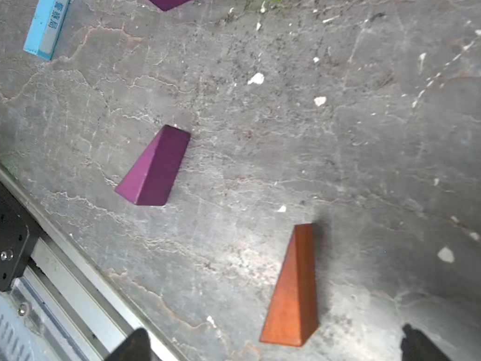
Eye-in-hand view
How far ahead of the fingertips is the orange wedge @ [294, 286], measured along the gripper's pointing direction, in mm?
61 mm ahead.

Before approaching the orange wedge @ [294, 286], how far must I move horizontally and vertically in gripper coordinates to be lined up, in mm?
It's 5 mm right and 42 mm down in the gripper's frame.

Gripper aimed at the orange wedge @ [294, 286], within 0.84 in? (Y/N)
N.

